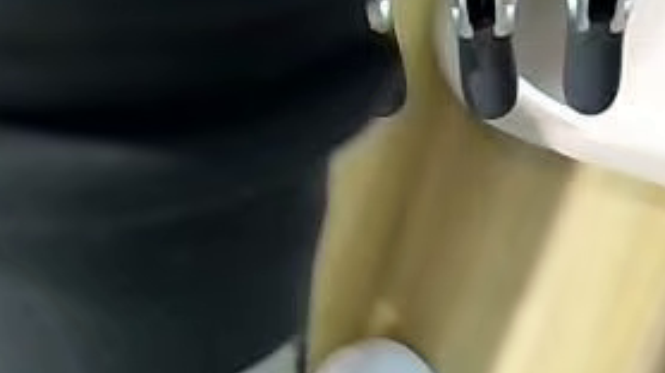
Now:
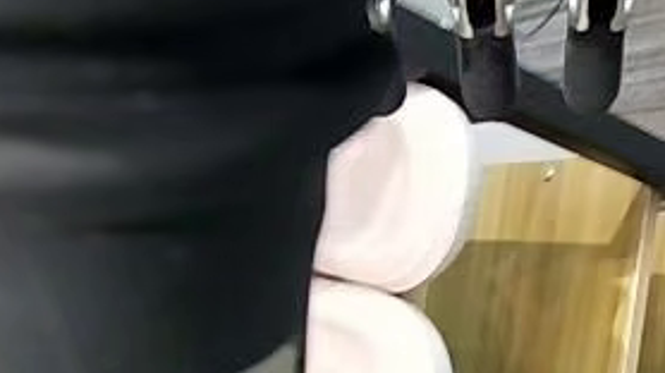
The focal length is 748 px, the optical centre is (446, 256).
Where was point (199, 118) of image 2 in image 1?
on the gripper
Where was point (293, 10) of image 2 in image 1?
on the gripper
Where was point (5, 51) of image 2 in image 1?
on the gripper
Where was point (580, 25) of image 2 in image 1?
on the gripper
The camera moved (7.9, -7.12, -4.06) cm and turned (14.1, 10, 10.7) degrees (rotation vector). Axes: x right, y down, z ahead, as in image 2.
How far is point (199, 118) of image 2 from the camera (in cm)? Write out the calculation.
Same point in image 1: it moves with the camera, so can't triangulate
Depth by eye ~ 4.3 cm
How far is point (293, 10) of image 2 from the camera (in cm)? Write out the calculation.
Same point in image 1: it moves with the camera, so can't triangulate
Depth by eye ~ 4.7 cm
